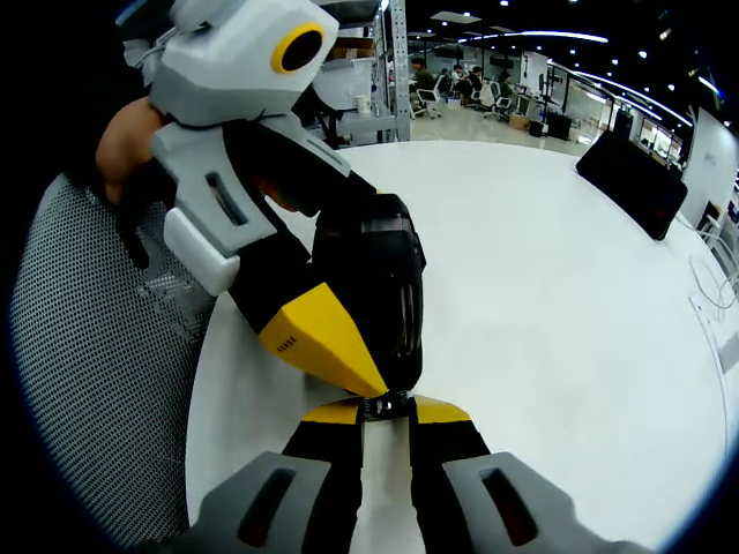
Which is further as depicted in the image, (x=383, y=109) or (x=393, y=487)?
(x=383, y=109)

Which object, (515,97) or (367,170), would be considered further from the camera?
(515,97)

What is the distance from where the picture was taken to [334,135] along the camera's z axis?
30.06 inches

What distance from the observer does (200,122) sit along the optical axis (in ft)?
0.206

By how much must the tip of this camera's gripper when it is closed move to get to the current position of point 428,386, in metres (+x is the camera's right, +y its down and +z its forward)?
(0.024, -0.004, 0.001)

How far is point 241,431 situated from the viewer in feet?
0.365

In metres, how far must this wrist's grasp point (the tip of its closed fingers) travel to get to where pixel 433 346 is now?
0.041

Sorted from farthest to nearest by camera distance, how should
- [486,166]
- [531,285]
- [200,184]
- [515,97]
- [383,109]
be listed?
1. [515,97]
2. [383,109]
3. [486,166]
4. [531,285]
5. [200,184]

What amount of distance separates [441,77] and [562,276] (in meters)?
4.823

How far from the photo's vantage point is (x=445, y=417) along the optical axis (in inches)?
3.24

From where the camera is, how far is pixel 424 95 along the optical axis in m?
3.081

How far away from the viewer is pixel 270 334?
0.073 m

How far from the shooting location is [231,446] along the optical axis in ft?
0.341

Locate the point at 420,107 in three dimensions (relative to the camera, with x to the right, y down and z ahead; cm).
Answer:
(69.9, -292.6, 328.7)

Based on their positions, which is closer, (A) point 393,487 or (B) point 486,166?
(A) point 393,487

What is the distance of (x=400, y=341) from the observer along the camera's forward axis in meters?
0.091

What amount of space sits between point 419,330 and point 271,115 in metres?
0.139

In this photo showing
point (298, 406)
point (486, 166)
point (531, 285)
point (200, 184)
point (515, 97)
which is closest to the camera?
point (200, 184)

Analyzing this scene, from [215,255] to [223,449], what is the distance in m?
0.126

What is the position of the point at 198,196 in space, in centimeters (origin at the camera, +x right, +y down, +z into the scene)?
(-5.9, -2.8, 6.0)

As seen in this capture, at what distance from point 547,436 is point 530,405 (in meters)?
0.024

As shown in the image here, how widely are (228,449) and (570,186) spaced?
0.513m

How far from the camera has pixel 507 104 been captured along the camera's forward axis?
125.18 inches

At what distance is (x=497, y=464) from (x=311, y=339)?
0.067m

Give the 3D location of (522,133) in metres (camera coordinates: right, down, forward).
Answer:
(2.374, -2.484, 2.982)

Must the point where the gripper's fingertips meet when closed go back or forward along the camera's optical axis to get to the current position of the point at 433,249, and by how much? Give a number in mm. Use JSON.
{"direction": "forward", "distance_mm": 73}

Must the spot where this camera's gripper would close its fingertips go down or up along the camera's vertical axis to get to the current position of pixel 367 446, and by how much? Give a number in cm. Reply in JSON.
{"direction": "down", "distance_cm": 2.3}
